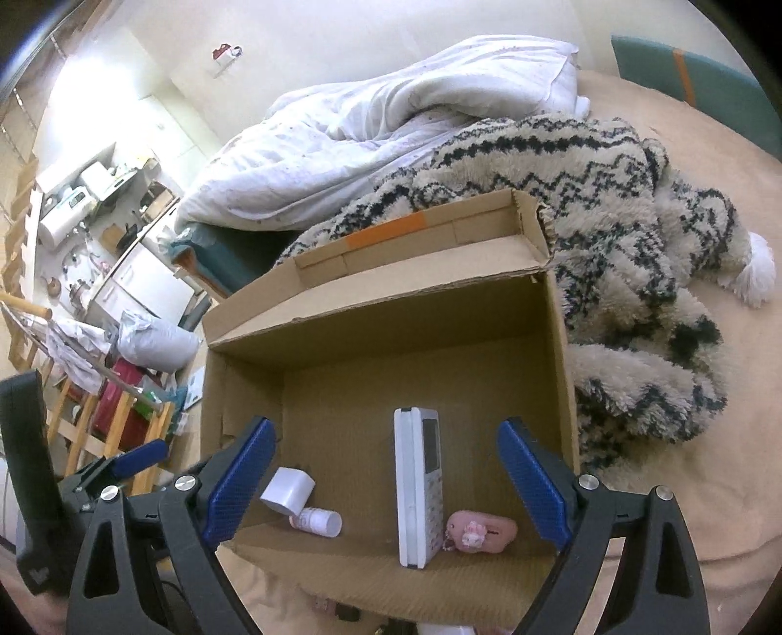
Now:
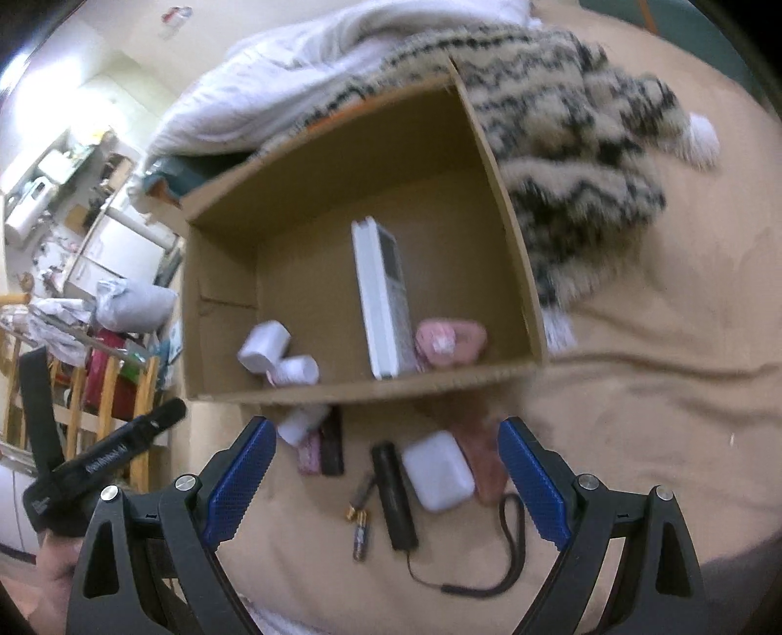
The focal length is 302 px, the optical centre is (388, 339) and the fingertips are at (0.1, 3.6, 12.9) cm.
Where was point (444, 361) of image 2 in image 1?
[471, 550]
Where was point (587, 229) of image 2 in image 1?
[641, 437]
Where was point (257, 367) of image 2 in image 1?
[279, 509]
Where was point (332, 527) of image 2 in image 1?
out of view
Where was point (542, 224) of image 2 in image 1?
[597, 425]
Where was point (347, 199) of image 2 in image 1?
[389, 351]
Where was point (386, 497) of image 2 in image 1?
out of view
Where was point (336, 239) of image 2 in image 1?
[373, 394]
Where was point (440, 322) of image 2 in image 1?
[473, 517]
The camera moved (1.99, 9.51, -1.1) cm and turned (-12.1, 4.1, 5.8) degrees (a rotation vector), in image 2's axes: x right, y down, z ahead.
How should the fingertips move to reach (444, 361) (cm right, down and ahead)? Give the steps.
In image 1: (471, 550)
Lens distortion: too large to triangulate
Depth by eye ≈ 22.6 cm
Right of the camera = (x - centre x) * depth / focal length = (444 - 388) * 22.6 / 302 = 4.2 cm
Down from the camera = (y - centre y) * depth / focal length = (361 - 339) * 22.6 / 302 = 1.6 cm
Offset = (right, down, depth) - fingertips = (4.2, 1.6, 22.6) - (0.1, 3.6, 12.9) = (4.1, -2.0, 9.7) cm
Between the fingers? no
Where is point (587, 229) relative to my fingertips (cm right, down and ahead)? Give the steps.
In image 1: (641, 437)
Lens distortion: too large to triangulate
Depth by eye ≈ 18.6 cm
Right of the camera ≈ 15.4 cm
Down from the camera ≈ -8.6 cm
Offset = (right, down, depth) - fingertips = (15.4, -8.6, 18.6) - (0.1, 3.6, 12.9) = (15.3, -12.2, 5.7) cm
Between the fingers? no
